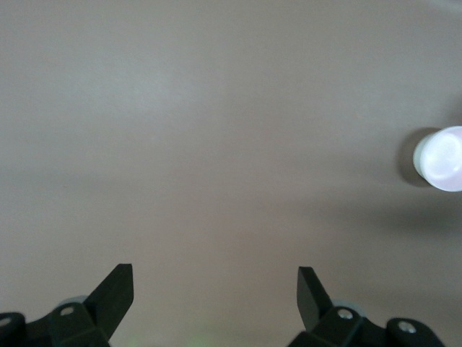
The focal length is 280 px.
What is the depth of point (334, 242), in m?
0.592
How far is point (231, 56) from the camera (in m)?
0.538
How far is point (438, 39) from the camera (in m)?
0.516
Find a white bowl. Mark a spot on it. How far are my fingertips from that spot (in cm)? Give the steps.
Where the fingertips would meet: pixel (215, 282), depth ~ 16.4 cm
White bowl: pixel (438, 152), depth ~ 53.8 cm
Ahead = object depth - fingertip depth = 53.8 - 16.4 = 37.4 cm
Right of the fingertips ~ 40.9 cm
Down from the fingertips ~ -11.0 cm
Straight-line distance = sqrt(ahead**2 + right**2 + down**2) = sqrt(37.4**2 + 40.9**2 + (-11.0)**2) = 56.5 cm
